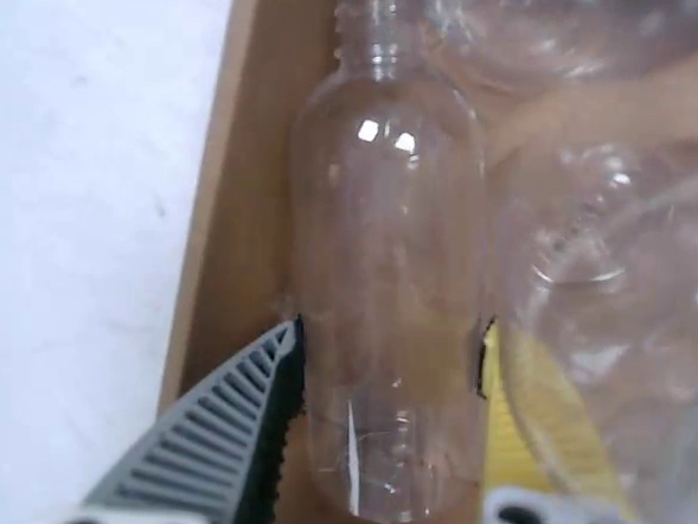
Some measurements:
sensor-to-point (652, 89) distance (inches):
5
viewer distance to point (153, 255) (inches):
7
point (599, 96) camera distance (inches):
6
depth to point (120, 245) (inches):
7
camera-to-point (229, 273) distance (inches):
5
